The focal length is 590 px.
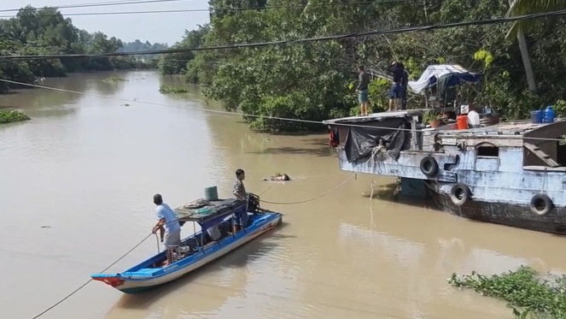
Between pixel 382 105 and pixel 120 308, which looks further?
pixel 382 105

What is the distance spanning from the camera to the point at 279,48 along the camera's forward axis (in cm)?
2174

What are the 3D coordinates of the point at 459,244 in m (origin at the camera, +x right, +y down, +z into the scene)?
(3.48, 1.66, 11.59)

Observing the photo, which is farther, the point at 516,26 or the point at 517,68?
the point at 517,68

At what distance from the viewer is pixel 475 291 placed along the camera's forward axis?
9101 millimetres

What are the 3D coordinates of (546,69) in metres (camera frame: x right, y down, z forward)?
(8.39, -2.85, 18.78)

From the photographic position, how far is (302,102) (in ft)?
76.8

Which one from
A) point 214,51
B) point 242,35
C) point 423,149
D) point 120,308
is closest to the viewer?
point 120,308

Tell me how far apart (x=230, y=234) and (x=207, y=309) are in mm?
2483

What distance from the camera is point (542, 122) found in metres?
12.6

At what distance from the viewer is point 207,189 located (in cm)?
1174

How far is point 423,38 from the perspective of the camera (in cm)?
2084

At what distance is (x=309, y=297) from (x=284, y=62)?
13.1 meters

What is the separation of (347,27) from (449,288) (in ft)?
51.0

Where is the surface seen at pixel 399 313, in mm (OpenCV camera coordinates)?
(1707, 2243, 8590)

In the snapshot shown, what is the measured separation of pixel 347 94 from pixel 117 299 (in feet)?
49.5

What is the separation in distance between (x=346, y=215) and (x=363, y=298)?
4920mm

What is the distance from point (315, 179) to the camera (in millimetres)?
17678

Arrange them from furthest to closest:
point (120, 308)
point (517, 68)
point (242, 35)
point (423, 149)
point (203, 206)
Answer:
point (242, 35) > point (517, 68) > point (423, 149) > point (203, 206) > point (120, 308)

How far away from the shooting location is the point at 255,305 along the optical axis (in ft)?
29.7

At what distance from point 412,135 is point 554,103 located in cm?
731

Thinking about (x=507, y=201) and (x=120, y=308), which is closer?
(x=120, y=308)

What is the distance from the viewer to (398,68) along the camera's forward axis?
14.8m
